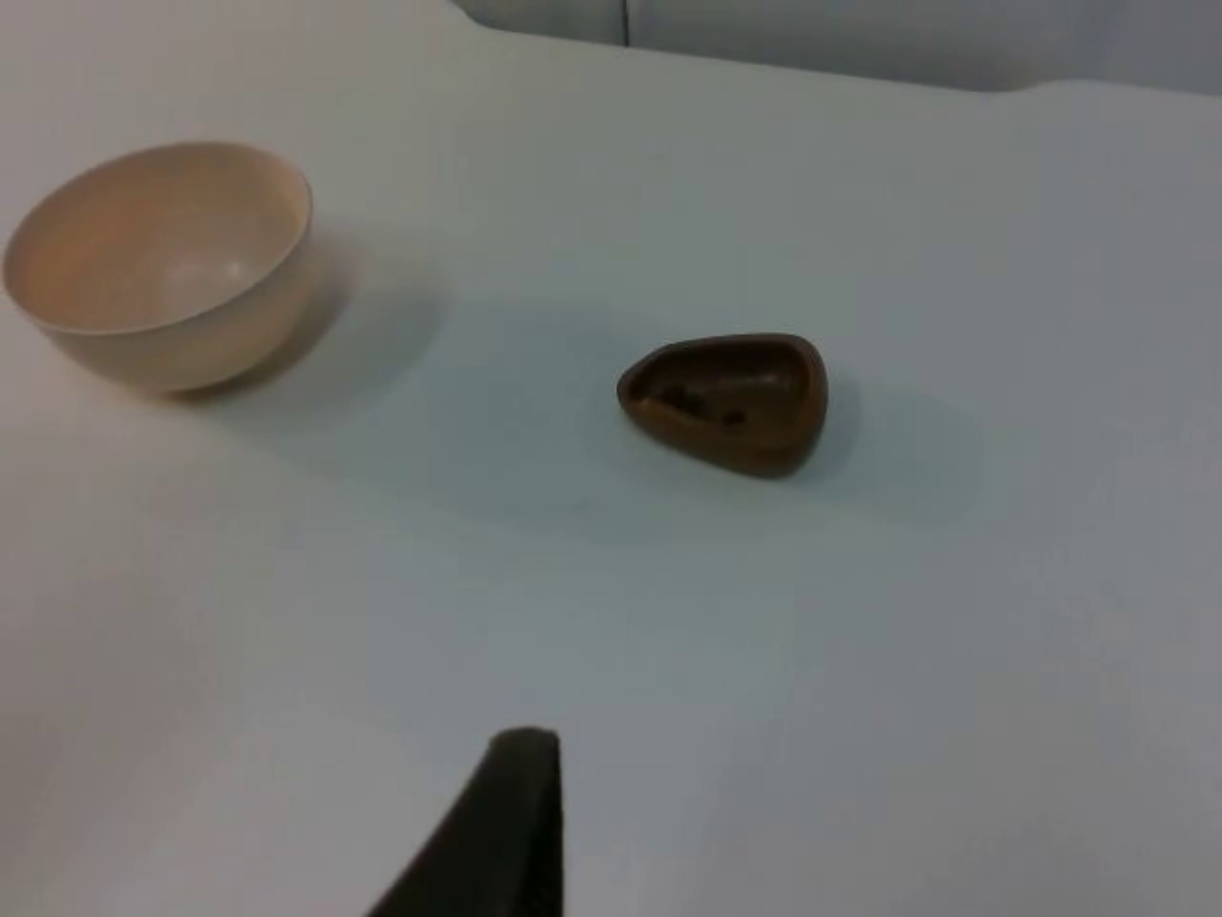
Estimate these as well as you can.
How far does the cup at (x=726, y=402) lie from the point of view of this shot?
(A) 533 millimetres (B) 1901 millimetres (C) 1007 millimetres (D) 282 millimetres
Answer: (A) 533 millimetres
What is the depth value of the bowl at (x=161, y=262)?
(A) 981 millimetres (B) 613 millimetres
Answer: (B) 613 millimetres
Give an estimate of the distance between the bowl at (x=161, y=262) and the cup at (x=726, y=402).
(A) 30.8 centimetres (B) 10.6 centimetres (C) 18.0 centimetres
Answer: (A) 30.8 centimetres
